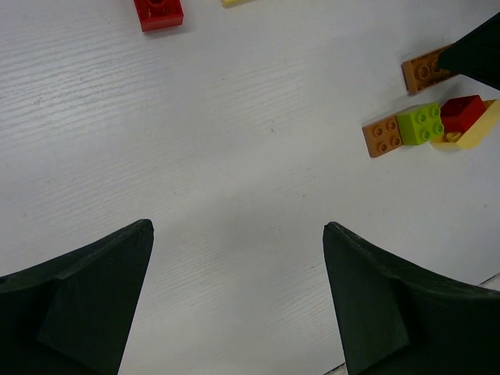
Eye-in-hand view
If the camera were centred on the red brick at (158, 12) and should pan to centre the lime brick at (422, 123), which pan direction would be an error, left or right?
left
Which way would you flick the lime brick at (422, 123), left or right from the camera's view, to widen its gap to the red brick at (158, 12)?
right
